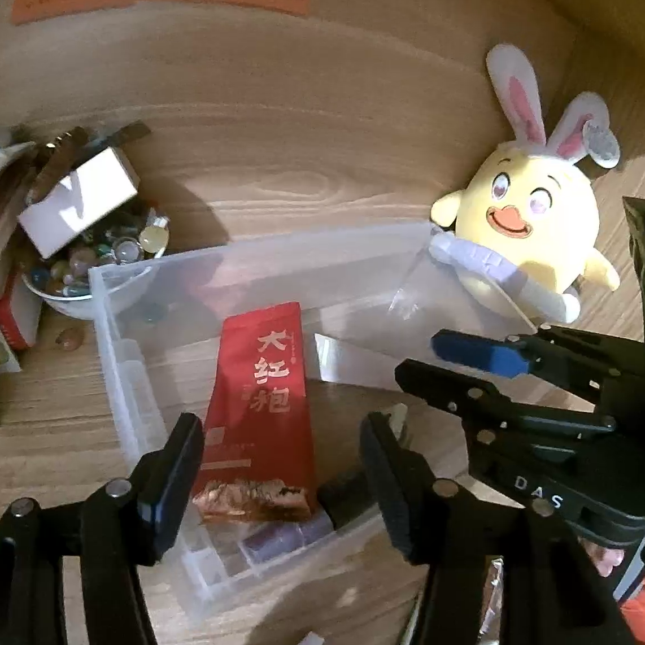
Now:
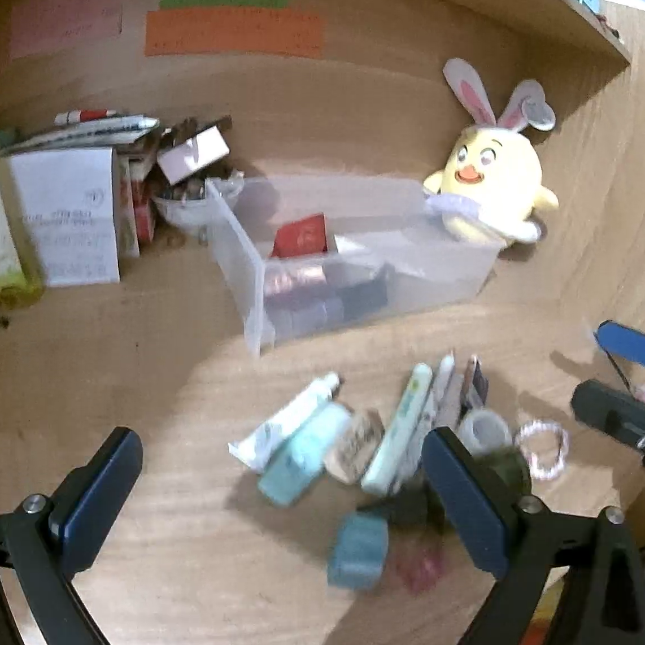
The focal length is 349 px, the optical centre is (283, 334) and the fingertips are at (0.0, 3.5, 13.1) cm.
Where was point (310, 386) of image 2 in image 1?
out of view
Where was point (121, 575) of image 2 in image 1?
out of view
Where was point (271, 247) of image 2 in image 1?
[212, 368]
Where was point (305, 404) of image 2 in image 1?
out of view
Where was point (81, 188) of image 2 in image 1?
out of view
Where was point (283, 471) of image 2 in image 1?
out of view
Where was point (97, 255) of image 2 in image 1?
out of view
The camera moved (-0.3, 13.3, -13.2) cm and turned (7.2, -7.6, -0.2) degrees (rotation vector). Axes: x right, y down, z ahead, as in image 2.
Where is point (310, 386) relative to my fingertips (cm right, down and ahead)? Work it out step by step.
Match in image 1: out of view, so can't triangulate
Estimated depth ~ 22.2 cm
Right of the camera = (x - centre x) * depth / focal length = (310 - 283) * 22.2 / 349 = 1.7 cm
Down from the camera = (y - centre y) * depth / focal length = (386 - 334) * 22.2 / 349 = 3.3 cm
Offset = (right, down, depth) - fingertips = (1.7, 3.3, 22.2) - (0.0, 3.5, 13.1) = (1.7, -0.2, 9.1) cm
Would the fingertips close on that exact spot? no
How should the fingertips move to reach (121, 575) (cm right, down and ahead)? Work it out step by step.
Match in image 1: out of view, so can't triangulate
Estimated depth ~ 13.2 cm
Right of the camera ~ -8.3 cm
Down from the camera ~ 12.3 cm
Offset = (right, down, depth) - fingertips = (-8.3, 12.3, 13.2) - (0.0, 3.5, 13.1) = (-8.3, 8.8, 0.1) cm
Would the fingertips close on that exact spot? no
